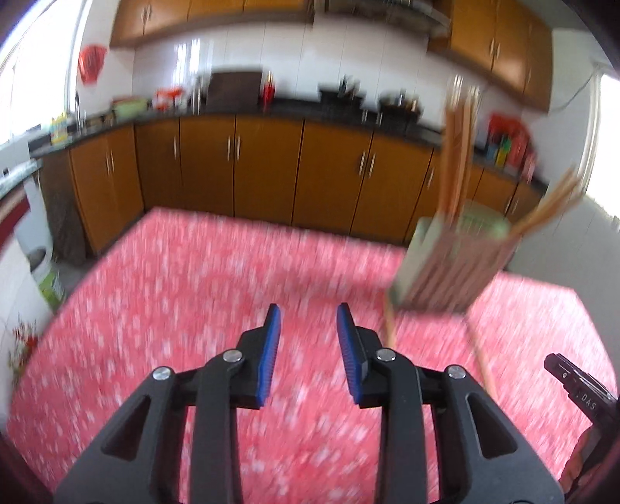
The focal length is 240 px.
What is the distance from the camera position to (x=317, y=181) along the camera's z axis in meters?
1.359

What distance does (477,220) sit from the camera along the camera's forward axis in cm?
25.9

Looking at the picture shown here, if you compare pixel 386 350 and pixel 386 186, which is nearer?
pixel 386 350

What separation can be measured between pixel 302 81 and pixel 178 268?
1.739 m

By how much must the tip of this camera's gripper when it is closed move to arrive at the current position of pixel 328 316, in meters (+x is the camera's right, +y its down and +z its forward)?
(0.024, 0.041, 0.149)

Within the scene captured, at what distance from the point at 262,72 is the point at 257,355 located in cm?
195.2

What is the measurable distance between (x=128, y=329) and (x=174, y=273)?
0.107 m

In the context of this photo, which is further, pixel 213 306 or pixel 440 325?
pixel 440 325

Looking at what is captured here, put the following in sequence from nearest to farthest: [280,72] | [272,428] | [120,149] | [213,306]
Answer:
[272,428] → [213,306] → [120,149] → [280,72]

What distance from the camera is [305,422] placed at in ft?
0.568

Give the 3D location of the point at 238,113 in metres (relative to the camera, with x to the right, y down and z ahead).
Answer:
(-0.393, -0.776, 1.121)

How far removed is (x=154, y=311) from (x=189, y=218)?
0.216 metres

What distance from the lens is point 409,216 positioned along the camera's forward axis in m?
1.457

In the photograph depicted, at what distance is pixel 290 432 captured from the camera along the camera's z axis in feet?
0.537

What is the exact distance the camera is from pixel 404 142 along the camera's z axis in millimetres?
1174

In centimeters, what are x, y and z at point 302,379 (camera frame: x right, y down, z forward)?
(-0.6, 12.3, 20.9)

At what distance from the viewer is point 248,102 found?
148.9 cm

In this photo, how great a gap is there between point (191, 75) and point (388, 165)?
5.317 ft

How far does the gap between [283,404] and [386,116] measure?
1615 mm

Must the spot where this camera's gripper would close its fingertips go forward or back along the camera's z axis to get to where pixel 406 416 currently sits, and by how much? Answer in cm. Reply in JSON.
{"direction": "back", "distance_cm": 8.1}

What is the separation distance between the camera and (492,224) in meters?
0.254

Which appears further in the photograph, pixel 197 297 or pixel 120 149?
pixel 120 149

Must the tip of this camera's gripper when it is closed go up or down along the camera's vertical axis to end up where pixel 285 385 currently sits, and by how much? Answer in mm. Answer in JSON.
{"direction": "down", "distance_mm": 91}

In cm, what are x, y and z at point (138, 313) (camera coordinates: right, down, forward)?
(-20.7, 7.2, 22.9)

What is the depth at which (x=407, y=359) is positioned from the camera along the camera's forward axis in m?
0.075

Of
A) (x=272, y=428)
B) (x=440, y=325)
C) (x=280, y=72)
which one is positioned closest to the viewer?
(x=272, y=428)

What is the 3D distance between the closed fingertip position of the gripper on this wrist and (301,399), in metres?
0.119
